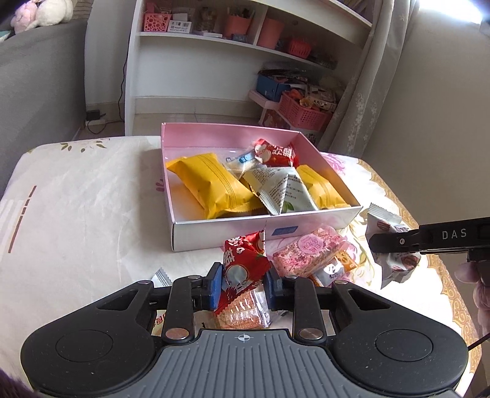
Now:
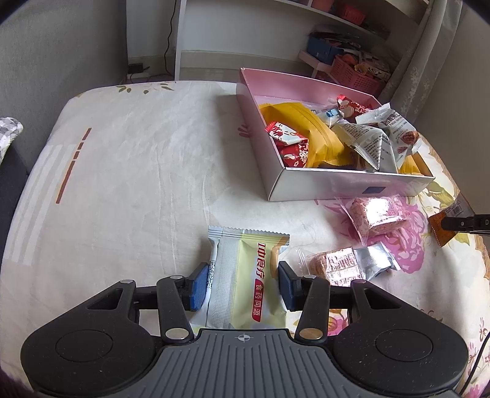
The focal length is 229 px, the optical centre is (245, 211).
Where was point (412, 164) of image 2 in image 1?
[336, 196]
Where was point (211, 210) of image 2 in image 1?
[123, 261]
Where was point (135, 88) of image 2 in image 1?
[74, 146]
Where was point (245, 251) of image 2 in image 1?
hidden
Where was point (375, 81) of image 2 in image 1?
[321, 113]
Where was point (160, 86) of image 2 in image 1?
[95, 144]
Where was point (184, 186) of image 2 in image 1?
[103, 240]
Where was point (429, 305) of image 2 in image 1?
hidden
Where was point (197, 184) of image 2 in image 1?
[113, 238]
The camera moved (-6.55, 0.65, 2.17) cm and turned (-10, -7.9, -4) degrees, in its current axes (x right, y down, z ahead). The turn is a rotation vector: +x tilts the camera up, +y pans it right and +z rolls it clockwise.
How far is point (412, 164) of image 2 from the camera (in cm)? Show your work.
Match in image 1: (336, 196)
Lens distortion: too large to triangulate
Depth by eye ~ 25.0 cm
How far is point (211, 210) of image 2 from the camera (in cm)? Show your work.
Match in image 1: (123, 261)
Lens distortion: too large to triangulate
Depth by eye ~ 20.0 cm
